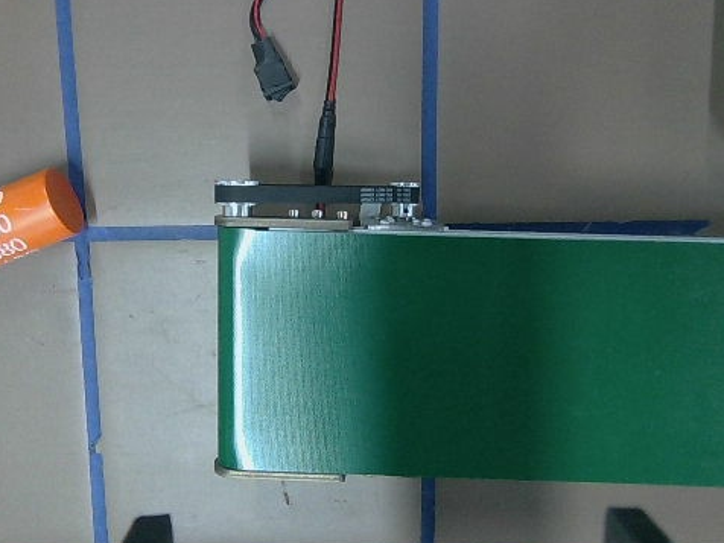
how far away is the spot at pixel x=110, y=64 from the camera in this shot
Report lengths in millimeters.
Approximately 460 millimeters

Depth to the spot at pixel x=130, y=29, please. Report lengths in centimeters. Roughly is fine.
Approximately 46 centimeters

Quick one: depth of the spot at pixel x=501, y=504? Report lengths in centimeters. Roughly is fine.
Approximately 51 centimeters

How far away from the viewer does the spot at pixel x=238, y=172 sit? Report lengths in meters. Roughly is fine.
Approximately 0.47 meters

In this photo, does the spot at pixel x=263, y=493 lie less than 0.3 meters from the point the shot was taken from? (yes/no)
No

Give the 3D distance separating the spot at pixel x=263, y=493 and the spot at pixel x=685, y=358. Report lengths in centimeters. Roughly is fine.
Approximately 30 centimeters

